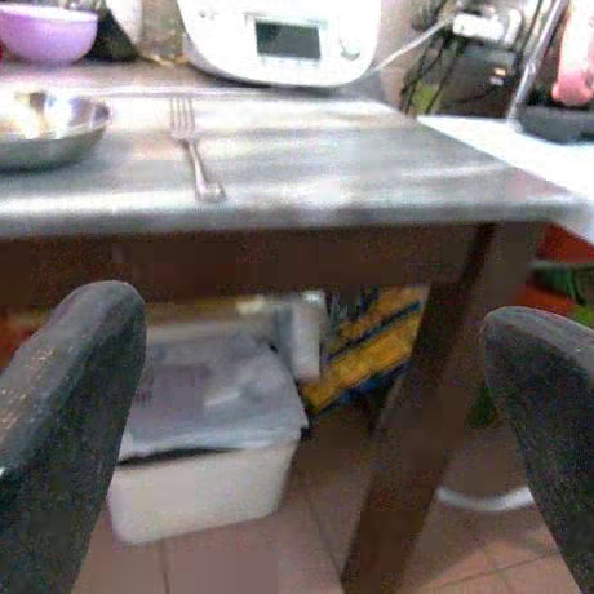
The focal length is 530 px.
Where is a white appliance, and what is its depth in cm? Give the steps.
Position in the image: (256, 32)
Edges: (186, 30), (377, 30)
Span in pixels = 377 - 186 = 191 px
Physical span: about 27.3 cm
Depth = focal length * physical span / span in pixels = 530 * 27.3 / 191 = 75.8 cm
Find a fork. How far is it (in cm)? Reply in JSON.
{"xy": [181, 109], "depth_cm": 56.6}
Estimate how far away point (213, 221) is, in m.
0.350
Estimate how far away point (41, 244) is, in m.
0.330
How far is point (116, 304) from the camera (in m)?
0.088
